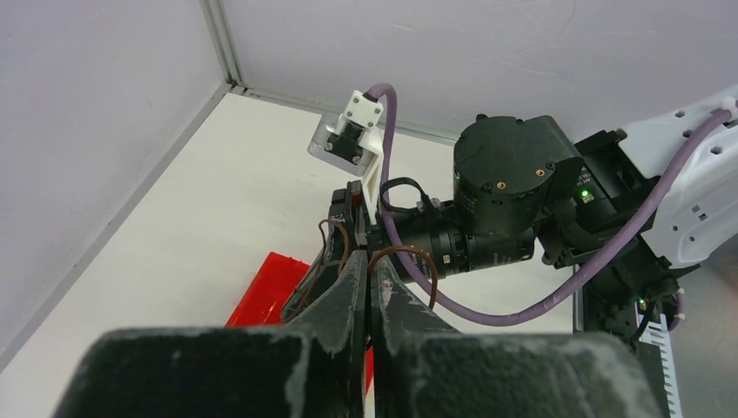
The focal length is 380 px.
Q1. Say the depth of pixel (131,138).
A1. 60.7 cm

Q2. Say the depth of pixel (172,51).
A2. 64.4 cm

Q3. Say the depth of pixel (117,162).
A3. 59.1 cm

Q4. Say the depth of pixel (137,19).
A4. 56.0 cm

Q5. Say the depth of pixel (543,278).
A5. 57.1 cm

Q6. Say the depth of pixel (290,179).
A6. 65.5 cm

